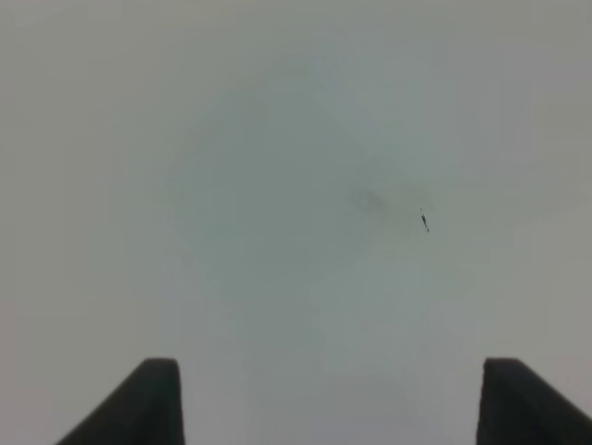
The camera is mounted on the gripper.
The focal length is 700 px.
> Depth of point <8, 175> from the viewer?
46 centimetres
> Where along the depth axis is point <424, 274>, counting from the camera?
38 centimetres
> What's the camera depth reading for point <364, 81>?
46 centimetres
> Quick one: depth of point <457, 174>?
41 centimetres
